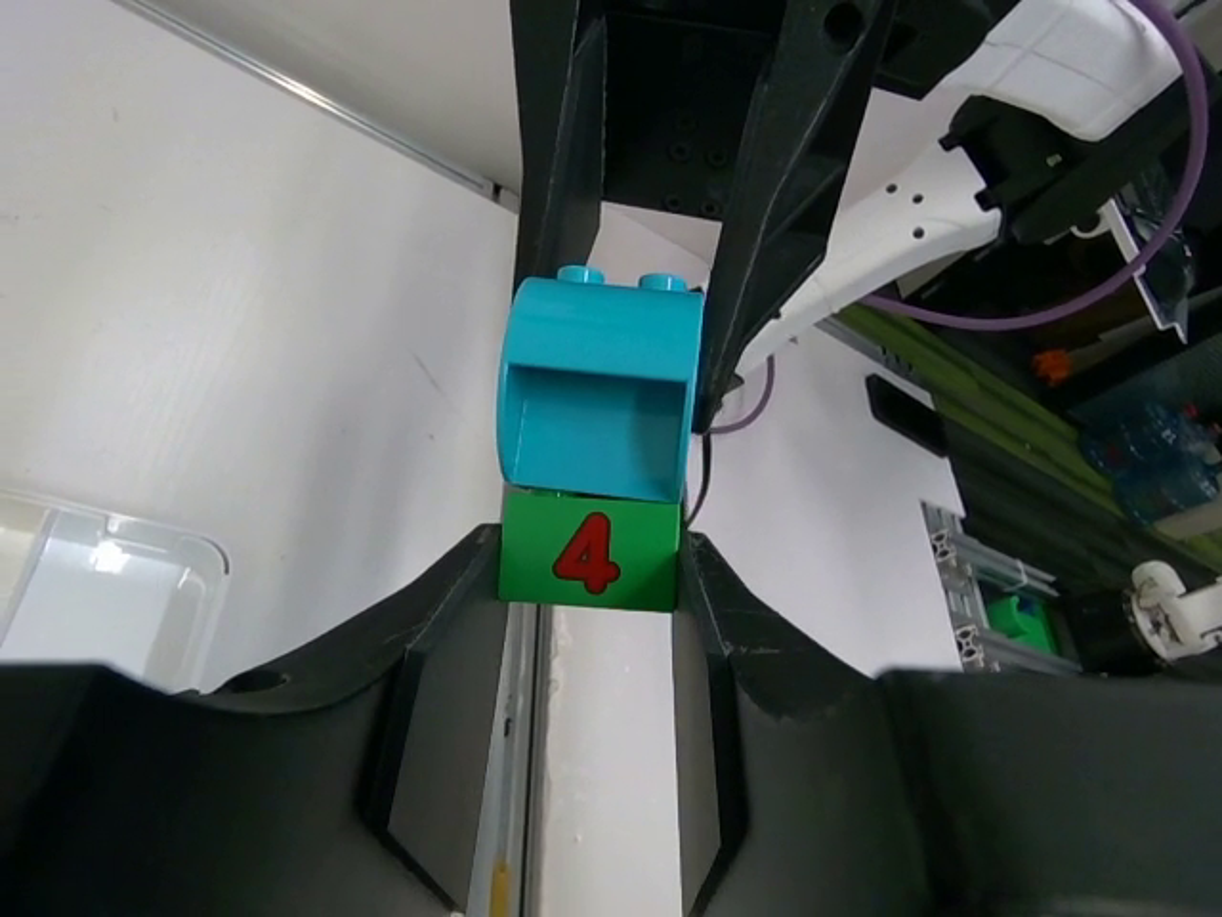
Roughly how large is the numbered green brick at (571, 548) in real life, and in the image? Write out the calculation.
True span ~ 3.1 cm
Edges: (503, 544), (676, 556)
Span in pixels = sqrt((676 - 503)**2 + (556 - 544)**2) = 173 px
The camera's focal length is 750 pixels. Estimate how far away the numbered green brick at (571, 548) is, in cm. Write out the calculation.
Depth = focal length * true span / span in pixels = 750 * 3.1 / 173 = 13.4 cm
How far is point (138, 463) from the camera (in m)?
0.42
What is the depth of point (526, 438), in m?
0.13
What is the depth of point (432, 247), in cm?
63.1
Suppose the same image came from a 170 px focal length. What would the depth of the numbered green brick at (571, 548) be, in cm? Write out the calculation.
Depth = focal length * true span / span in pixels = 170 * 3.1 / 173 = 3.0 cm
